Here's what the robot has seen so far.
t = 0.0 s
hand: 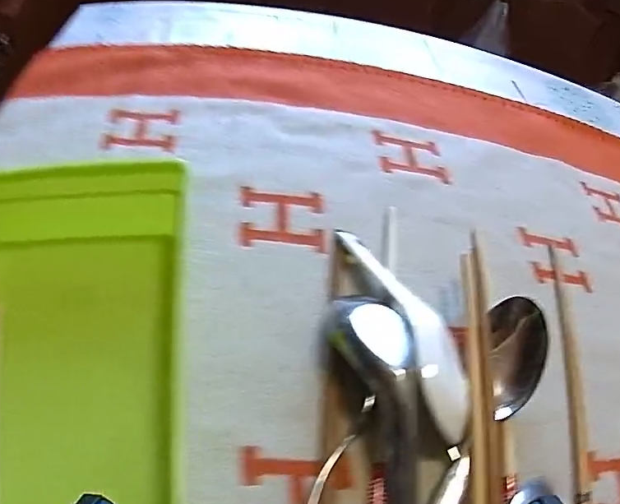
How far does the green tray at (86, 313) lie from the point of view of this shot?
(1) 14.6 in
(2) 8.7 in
2
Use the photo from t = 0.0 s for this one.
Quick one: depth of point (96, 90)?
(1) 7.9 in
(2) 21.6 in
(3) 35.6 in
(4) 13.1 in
4
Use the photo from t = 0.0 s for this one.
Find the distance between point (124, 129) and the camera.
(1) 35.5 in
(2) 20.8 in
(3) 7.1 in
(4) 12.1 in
4
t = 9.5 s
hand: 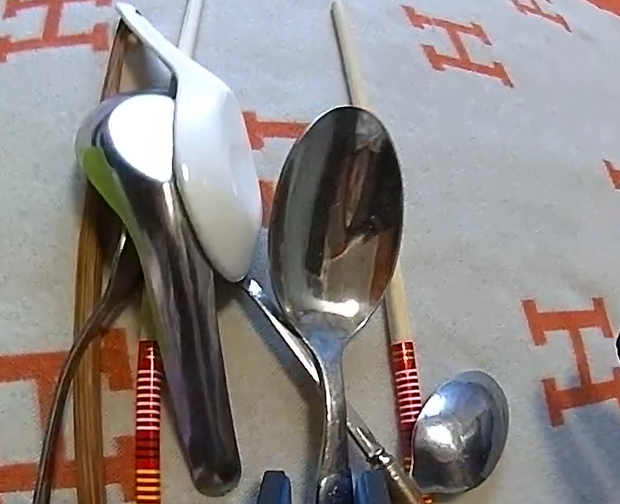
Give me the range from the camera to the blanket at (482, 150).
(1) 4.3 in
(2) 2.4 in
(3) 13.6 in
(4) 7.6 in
4
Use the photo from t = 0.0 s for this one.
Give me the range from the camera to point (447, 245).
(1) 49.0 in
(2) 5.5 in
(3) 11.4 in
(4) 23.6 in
3
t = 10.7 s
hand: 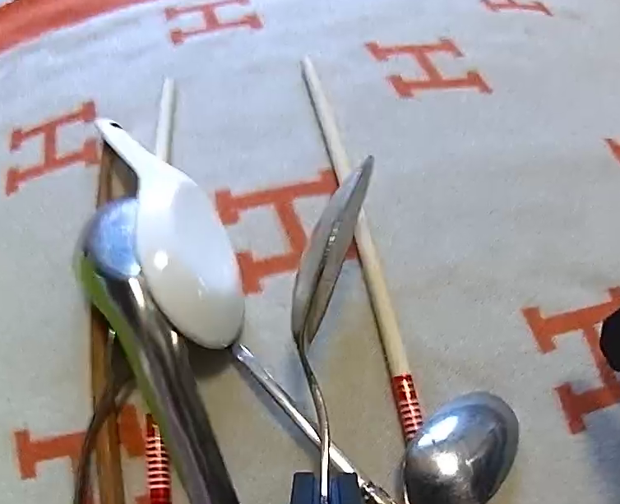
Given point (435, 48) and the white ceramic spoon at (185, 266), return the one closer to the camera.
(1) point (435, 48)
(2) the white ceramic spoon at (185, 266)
2
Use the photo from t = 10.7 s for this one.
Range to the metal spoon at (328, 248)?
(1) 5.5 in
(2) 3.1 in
1
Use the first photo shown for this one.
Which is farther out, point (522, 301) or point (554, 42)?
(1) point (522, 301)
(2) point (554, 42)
2
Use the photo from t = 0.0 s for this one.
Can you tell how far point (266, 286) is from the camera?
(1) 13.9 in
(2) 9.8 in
2
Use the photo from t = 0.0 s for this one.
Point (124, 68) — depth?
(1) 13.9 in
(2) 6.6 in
1
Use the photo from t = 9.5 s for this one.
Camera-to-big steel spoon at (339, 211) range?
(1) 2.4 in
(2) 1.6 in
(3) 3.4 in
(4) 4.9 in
4
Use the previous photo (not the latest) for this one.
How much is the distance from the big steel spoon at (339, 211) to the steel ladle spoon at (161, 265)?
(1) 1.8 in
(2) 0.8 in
1
